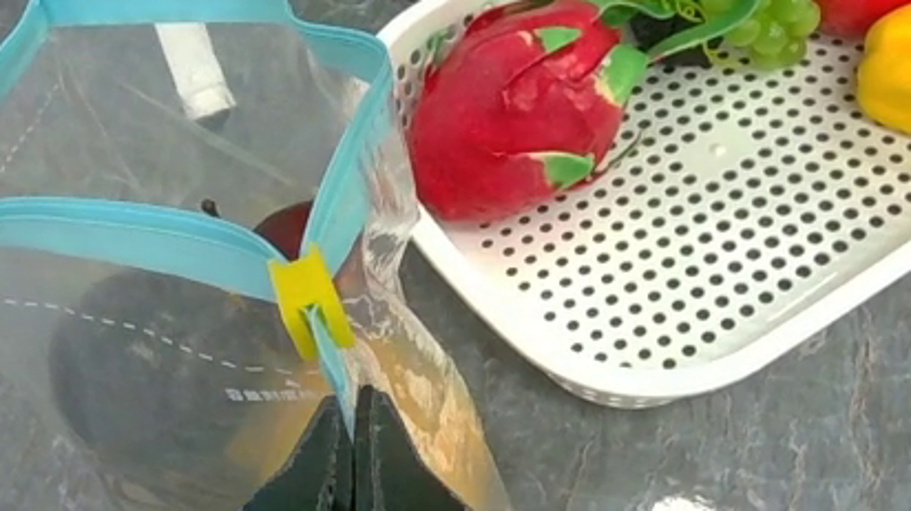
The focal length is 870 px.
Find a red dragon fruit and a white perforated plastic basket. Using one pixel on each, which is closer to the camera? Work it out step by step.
Red dragon fruit: at (518, 113), depth ≈ 39.0 cm
White perforated plastic basket: at (763, 209), depth ≈ 44.1 cm
Depths: 39.0 < 44.1
Answer: red dragon fruit
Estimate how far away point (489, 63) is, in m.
0.391
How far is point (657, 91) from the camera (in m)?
0.484
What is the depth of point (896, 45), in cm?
41.8
